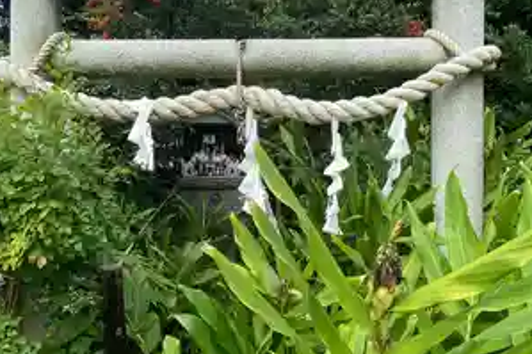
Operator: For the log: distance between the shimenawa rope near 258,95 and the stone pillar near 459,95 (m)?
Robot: 0.78 m.
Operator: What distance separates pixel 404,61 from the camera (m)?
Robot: 3.80 m.
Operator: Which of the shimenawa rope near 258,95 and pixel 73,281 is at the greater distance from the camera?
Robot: The shimenawa rope near 258,95.
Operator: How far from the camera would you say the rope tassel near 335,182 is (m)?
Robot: 3.66 m.
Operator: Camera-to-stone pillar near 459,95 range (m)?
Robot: 3.83 m.
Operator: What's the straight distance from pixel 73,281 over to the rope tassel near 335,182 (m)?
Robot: 1.04 m.
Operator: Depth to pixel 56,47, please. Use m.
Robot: 3.63 m.
